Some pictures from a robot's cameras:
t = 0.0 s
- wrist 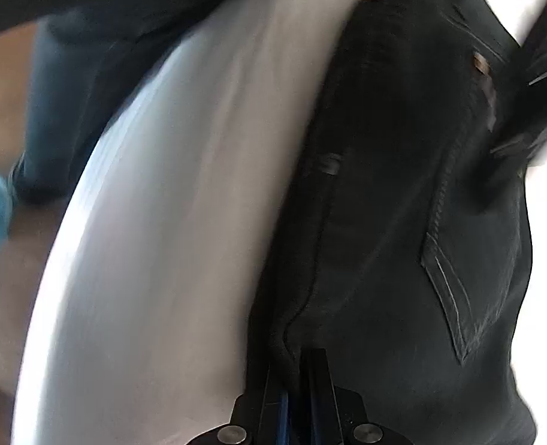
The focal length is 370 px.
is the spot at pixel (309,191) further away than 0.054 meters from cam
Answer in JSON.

{"result": true}

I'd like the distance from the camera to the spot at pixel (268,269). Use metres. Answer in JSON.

{"result_m": 0.114}

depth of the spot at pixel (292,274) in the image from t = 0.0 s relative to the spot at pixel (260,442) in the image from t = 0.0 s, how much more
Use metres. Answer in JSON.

{"result_m": 0.041}

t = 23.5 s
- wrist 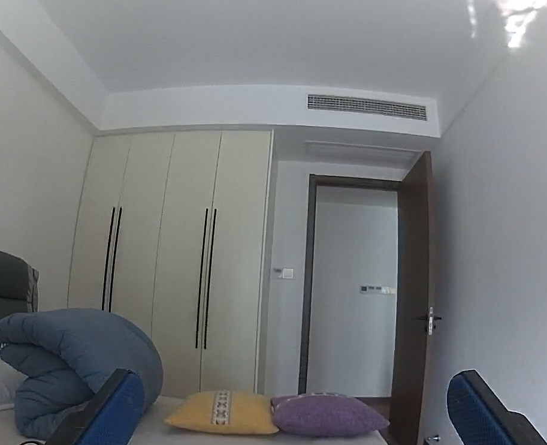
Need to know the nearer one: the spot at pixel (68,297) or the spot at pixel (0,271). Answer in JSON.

{"result": "spot at pixel (0,271)"}

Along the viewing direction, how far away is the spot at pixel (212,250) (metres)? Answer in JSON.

{"result_m": 3.214}

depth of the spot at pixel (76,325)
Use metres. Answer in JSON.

{"result_m": 1.277}

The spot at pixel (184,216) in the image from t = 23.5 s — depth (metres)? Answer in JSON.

{"result_m": 3.292}

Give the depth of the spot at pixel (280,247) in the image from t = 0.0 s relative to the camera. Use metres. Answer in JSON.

{"result_m": 0.115}

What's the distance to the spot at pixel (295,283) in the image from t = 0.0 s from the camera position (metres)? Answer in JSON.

{"result_m": 0.111}

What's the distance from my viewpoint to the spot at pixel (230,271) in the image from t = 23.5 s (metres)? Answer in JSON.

{"result_m": 3.176}

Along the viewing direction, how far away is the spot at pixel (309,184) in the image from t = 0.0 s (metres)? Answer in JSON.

{"result_m": 0.118}

